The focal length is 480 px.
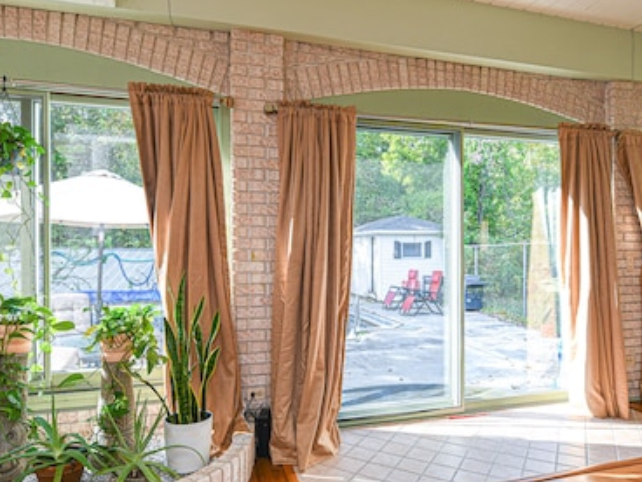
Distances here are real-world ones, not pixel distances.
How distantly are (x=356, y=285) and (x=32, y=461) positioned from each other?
219 cm

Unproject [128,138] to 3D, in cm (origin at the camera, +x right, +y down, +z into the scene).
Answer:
(-121, -64, 313)

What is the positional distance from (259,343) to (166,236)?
2.87 ft

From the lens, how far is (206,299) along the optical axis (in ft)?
9.54

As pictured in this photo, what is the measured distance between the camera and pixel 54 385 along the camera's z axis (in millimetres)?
2898

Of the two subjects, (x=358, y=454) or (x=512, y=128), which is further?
(x=512, y=128)

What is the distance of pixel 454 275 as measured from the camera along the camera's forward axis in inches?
145

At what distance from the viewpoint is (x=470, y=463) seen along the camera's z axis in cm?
284

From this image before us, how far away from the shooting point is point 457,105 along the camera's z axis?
3.59m

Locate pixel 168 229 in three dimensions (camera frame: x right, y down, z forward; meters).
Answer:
(-0.87, -0.06, 2.83)

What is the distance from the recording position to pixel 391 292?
11.9ft

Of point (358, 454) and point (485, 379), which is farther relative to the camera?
point (485, 379)

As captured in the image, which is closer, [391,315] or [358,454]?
[358,454]

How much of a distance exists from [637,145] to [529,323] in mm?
1663

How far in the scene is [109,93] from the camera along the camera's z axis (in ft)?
9.83

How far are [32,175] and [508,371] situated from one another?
366 cm

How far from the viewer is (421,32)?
326 centimetres

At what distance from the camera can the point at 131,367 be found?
2842 mm

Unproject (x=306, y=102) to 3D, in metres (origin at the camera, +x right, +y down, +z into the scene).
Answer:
(-0.09, -0.87, 3.09)

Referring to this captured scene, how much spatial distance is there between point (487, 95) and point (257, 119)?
5.87ft

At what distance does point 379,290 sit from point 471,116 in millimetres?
1477
